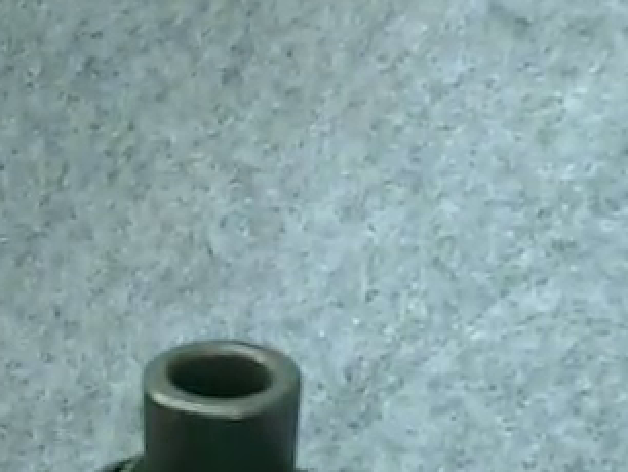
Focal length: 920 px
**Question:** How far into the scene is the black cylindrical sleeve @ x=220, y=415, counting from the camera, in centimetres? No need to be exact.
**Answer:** 10 centimetres

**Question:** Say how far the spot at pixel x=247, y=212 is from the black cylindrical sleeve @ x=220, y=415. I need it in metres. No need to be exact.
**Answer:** 0.14 metres

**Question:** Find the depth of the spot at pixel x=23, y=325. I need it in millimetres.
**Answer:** 246 millimetres

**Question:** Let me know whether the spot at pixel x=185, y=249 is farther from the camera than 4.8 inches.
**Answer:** yes

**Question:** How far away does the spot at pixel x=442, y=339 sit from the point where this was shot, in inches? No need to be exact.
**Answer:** 8 inches

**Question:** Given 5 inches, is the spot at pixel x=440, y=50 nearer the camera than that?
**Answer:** no

